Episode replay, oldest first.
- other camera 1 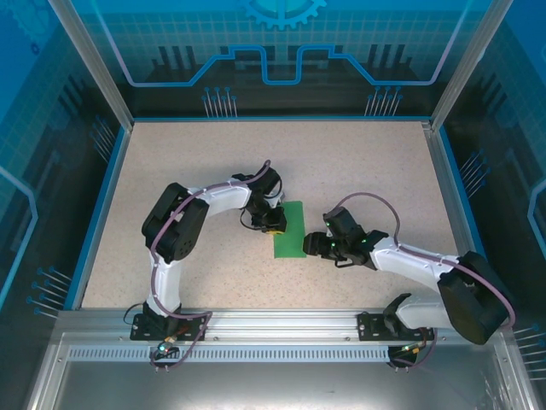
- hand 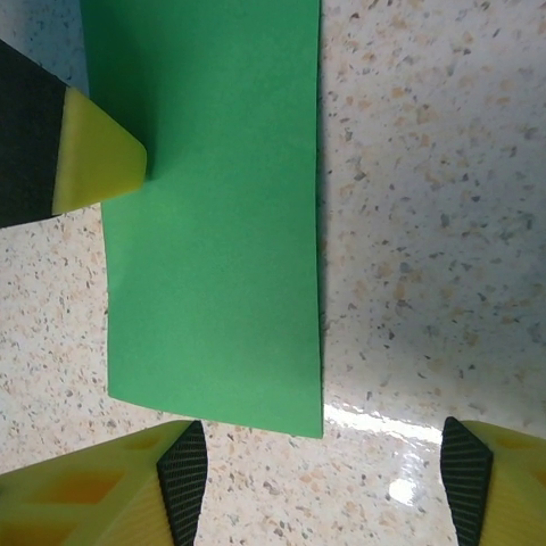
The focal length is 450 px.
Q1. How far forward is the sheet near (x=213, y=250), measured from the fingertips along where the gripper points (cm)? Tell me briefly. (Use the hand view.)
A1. 6.9 centimeters along the approach axis.

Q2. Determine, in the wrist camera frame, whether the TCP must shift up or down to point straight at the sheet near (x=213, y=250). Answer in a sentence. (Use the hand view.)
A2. The gripper should go up.

